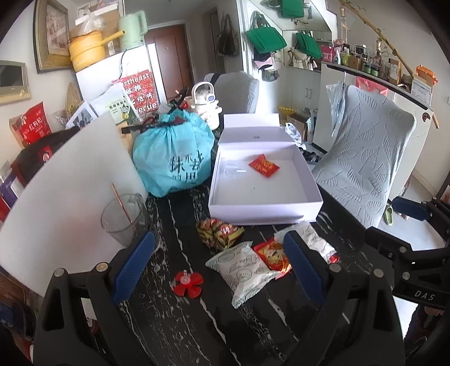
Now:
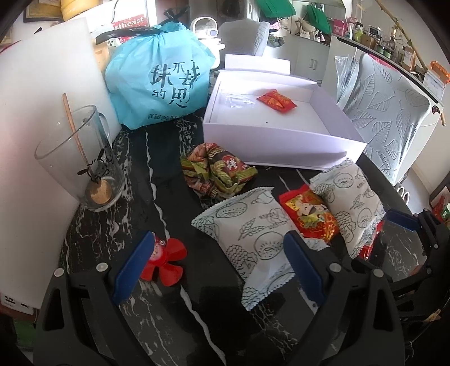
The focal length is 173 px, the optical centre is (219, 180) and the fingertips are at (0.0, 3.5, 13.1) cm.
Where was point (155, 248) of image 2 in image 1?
[186, 278]
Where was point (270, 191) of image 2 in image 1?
[249, 245]
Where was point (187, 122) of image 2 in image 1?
[197, 191]
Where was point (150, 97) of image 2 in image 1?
[171, 179]
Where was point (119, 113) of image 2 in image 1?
[146, 184]
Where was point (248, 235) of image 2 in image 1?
[233, 270]
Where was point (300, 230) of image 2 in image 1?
[268, 265]
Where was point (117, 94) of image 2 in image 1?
[144, 173]
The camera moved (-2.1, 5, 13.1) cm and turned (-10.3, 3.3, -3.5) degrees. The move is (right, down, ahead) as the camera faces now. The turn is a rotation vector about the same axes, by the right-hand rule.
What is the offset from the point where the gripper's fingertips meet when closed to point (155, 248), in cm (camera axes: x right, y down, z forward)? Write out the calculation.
Same point in image 1: (186, 278)
Lens distortion: too large to triangulate
Depth: about 13.1 cm
Right of the camera: about -5.4 cm
Down from the camera: about 5.7 cm
Offset = (right, down, depth) - fingertips = (-5.4, 5.7, 13.1) - (0.0, 3.5, 13.1) = (-5.4, 2.2, 0.0) cm
Would the fingertips close on that exact spot? no
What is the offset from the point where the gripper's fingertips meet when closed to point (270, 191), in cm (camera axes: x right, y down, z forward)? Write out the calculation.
Same point in image 1: (249, 245)
Lens distortion: small
Corrected for the turn = (249, 245) rotated by (10.3, -3.3, 3.5) degrees = (235, 212)
Disparity in x = 235 - 270 = -35 px
Pixels from centre = 235 - 219 = 16 px
Depth = (focal length * move right - pixels from centre * move ahead) / disparity = (173 * (-2.1) - 16 * 13.1) / (-35) = (-363.3 - 209.6) / (-35) = -572.9 / (-35) = 16.4 cm
Right of the camera = (x - centre x) * depth / focal length = (270 - 219) * 16.4 / 173 = 4.8 cm
Down from the camera = (y - centre y) * depth / focal length = (191 - 180) * 16.4 / 173 = 1.0 cm
Offset = (right, down, depth) - fingertips = (4.8, 1.0, 16.4) - (0.0, 3.5, 13.1) = (4.8, -2.5, 3.3) cm
Would the fingertips close on that exact spot? no
